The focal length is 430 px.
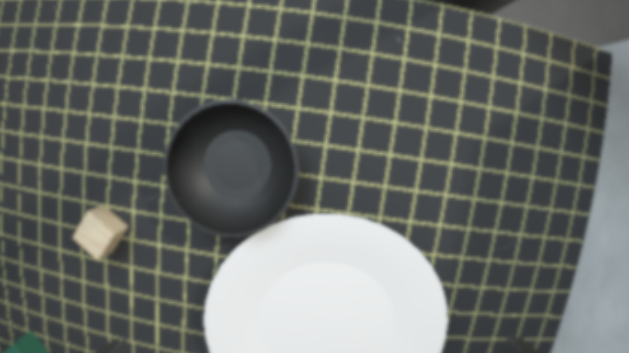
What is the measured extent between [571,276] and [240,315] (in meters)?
0.36

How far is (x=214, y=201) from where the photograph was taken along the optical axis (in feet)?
1.30

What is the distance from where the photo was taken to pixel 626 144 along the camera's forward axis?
35.3 centimetres

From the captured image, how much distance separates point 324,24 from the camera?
1.258 ft

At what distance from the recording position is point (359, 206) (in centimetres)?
40.5

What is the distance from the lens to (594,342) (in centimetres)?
35.1

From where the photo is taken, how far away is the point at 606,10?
965mm

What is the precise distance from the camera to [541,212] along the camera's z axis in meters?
0.40

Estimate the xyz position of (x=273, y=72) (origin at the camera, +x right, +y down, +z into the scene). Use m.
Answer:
(-0.039, -0.096, 0.390)

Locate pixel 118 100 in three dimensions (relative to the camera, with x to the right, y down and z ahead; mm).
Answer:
(-196, -76, 394)

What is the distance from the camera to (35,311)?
1.402 feet
